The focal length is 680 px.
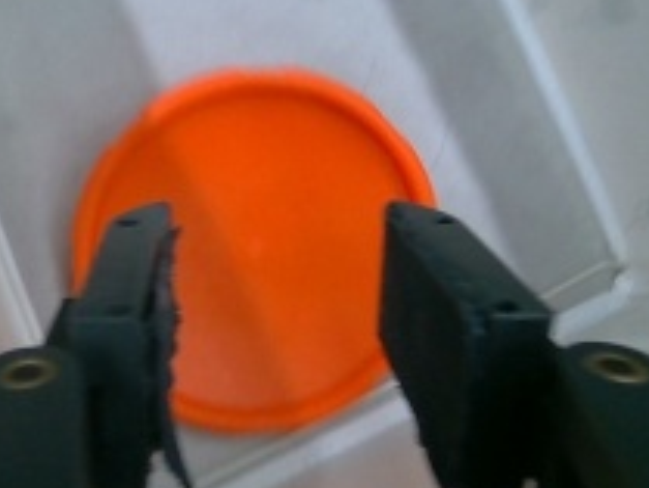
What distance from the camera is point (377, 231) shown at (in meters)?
0.307

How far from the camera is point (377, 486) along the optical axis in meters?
0.309

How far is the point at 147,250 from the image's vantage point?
0.087 m

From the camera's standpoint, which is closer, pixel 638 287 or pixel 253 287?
pixel 253 287

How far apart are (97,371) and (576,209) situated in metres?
0.315

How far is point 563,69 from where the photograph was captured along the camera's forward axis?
0.342m

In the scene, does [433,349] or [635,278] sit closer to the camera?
[433,349]

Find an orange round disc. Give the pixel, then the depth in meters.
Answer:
[259, 234], 0.294 meters

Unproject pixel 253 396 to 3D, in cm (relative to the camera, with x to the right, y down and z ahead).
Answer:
(-3.1, 6.5, 29.0)

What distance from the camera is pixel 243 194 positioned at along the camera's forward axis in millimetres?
292

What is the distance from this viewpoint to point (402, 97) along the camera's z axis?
1.075 ft

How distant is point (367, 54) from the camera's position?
32.4 centimetres

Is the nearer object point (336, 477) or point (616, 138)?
point (336, 477)

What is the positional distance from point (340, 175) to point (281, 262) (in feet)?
0.153

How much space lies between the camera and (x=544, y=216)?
34.4 centimetres

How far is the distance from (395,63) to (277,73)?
69 millimetres

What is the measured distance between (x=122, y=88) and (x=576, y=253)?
229mm

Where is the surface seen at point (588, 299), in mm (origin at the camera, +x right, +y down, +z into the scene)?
(124, 26, 346)
